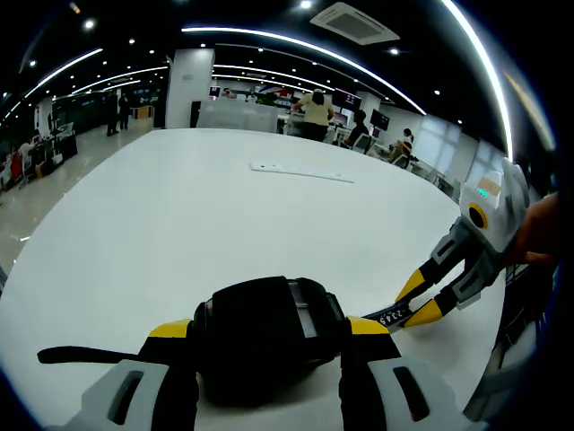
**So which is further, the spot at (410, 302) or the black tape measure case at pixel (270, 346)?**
The spot at (410, 302)

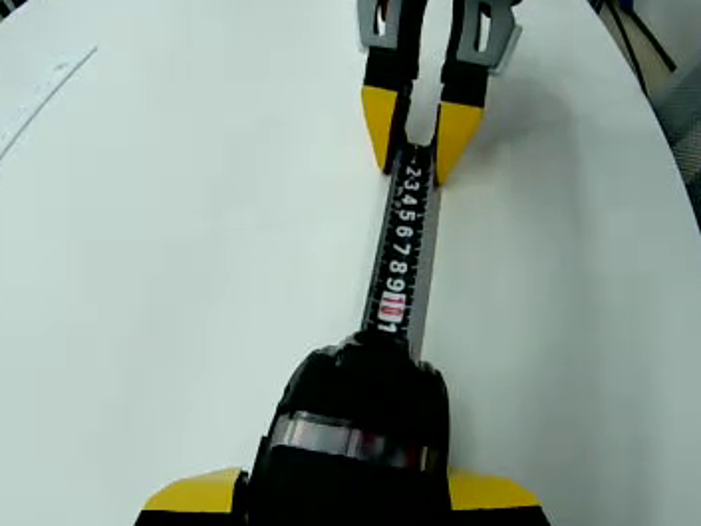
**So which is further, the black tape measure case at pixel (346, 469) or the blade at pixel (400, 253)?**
The blade

